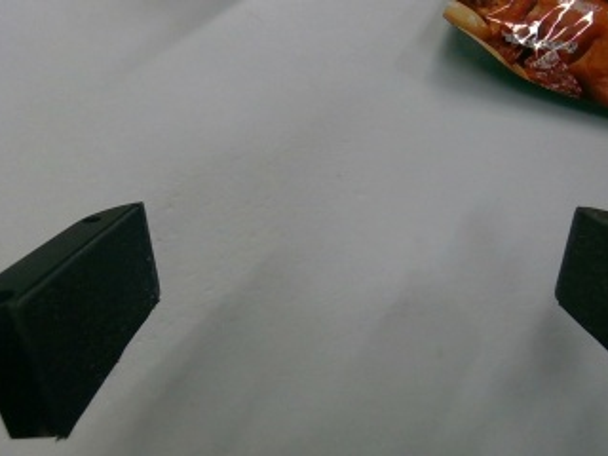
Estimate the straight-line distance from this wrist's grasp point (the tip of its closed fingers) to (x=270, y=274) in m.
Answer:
0.034

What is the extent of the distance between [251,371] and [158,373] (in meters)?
0.027

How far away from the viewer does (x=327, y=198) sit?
138mm

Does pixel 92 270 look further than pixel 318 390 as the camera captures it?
No

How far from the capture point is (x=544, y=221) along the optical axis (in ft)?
0.416

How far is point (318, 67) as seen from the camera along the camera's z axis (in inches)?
6.47

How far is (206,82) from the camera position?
16.6 centimetres

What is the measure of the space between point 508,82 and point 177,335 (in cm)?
14.7

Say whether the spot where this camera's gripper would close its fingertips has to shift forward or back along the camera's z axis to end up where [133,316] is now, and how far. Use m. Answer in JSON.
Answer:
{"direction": "back", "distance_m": 0.028}

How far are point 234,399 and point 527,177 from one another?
0.116 m

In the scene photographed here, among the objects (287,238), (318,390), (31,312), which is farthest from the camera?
(287,238)

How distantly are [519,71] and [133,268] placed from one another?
5.60 inches

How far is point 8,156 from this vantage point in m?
0.159

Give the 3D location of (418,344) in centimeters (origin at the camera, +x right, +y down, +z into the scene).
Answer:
(3.3, 3.3, 11.5)

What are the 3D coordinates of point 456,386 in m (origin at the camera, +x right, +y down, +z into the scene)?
(0.042, 0.043, 0.109)

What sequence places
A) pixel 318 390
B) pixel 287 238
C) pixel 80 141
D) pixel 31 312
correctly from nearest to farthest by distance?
pixel 31 312 → pixel 318 390 → pixel 287 238 → pixel 80 141

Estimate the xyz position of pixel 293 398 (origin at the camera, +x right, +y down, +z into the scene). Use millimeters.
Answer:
(-3, 46, 112)

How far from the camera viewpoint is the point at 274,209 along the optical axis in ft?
0.453

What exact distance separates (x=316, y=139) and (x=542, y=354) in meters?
0.099

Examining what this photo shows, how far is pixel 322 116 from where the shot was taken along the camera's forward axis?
0.153 meters

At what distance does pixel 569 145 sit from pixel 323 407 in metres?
0.120

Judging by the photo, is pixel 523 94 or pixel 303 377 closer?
pixel 303 377

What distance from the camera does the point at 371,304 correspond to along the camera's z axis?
12.1cm

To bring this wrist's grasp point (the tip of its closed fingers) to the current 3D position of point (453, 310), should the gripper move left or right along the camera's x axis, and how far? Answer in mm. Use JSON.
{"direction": "right", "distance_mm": 27}

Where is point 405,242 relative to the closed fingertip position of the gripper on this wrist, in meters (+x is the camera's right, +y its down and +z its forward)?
(0.015, 0.002, 0.018)

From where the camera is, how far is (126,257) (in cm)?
8.2

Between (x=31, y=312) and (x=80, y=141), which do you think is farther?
(x=80, y=141)
